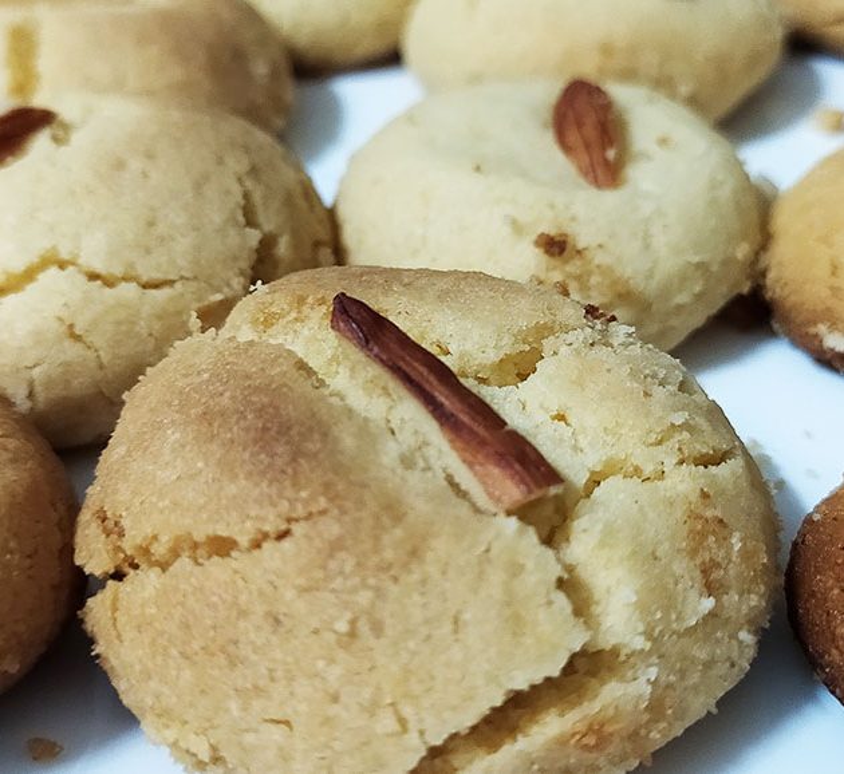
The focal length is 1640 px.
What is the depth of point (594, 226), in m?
0.16
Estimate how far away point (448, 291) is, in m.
0.14
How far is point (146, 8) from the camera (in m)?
0.19
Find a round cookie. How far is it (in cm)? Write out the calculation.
Location: (549, 210)
Edge pixels: (348, 170), (758, 239)
Span in the image = √((758 - 348)² + (239 - 170)²) = 416 px
Real span ≈ 4.2 cm
Distance = focal length · real span / span in the image = 1640 · 4.2 / 416 = 16.6 cm
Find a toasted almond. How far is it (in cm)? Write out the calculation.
Location: (452, 409)
Edge pixels: (336, 296), (540, 497)
Span in the image = √((540 - 336)² + (497 - 296)²) = 286 px
Real span ≈ 2.2 cm
Distance = focal length · real span / span in the image = 1640 · 2.2 / 286 = 12.6 cm
